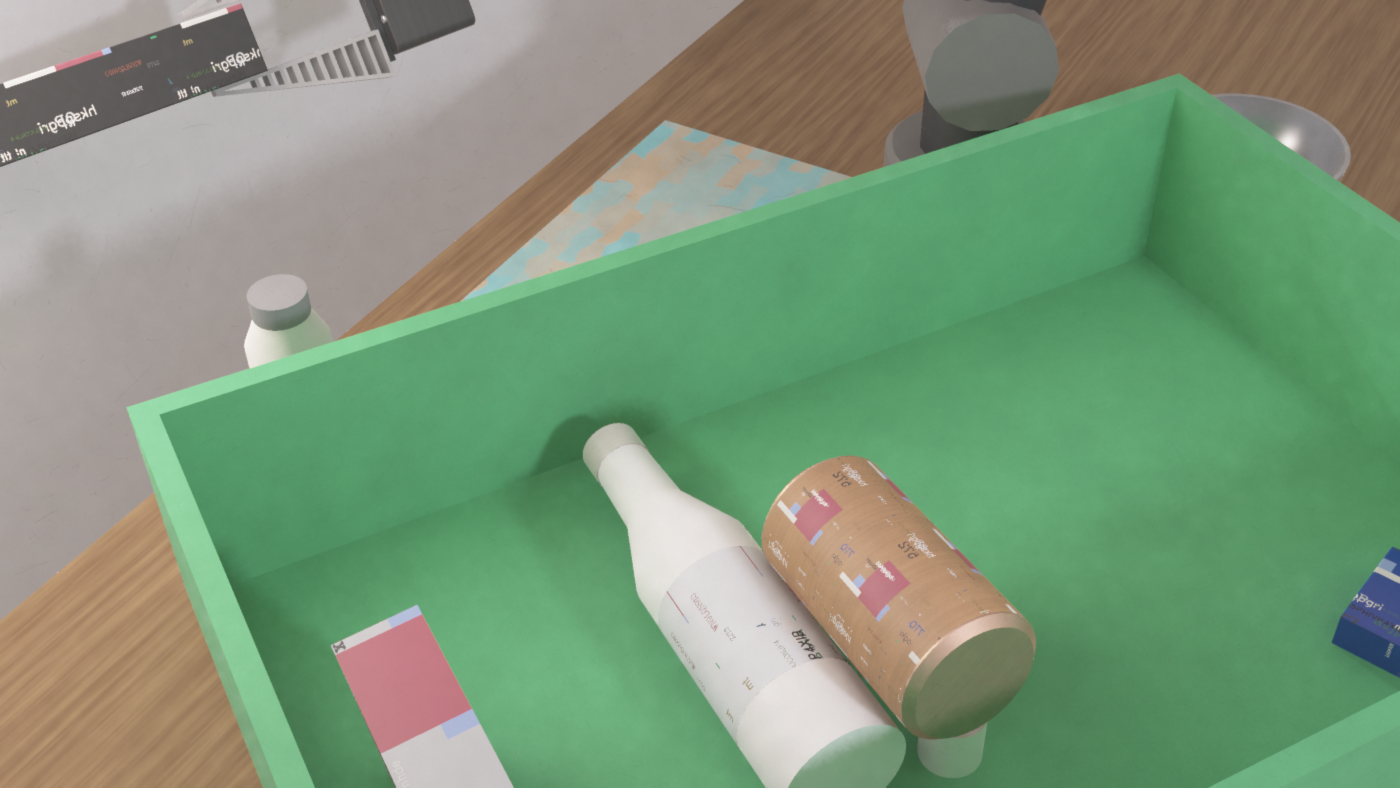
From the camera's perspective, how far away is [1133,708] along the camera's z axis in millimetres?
756

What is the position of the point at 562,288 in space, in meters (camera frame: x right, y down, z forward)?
(-0.067, -0.051, 0.812)

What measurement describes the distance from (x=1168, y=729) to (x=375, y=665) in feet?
1.16

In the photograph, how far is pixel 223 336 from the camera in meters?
1.21

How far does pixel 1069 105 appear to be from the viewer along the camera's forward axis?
115.4cm

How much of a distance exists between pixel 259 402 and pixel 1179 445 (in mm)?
475

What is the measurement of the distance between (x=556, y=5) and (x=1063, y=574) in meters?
0.81

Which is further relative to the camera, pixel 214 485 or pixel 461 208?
pixel 461 208

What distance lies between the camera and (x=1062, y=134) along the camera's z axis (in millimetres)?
917

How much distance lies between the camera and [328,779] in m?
0.73

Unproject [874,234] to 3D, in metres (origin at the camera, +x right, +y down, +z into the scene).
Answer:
(0.094, -0.086, 0.893)

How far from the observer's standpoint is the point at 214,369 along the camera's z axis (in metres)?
1.21

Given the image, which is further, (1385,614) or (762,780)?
(1385,614)

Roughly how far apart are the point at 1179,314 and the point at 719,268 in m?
0.29

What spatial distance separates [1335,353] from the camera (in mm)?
892

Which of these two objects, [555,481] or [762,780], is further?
[555,481]

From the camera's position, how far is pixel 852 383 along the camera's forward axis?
3.052 feet
